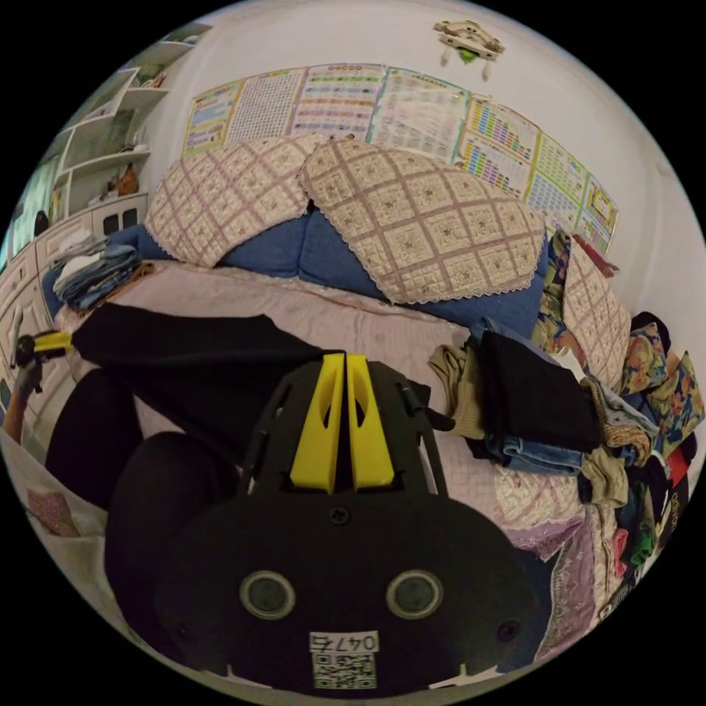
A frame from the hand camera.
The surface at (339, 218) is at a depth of twenty-six inches.
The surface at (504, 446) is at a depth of twelve inches.
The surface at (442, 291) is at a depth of twenty-six inches.
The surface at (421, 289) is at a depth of twenty-seven inches.
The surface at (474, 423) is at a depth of fourteen inches.
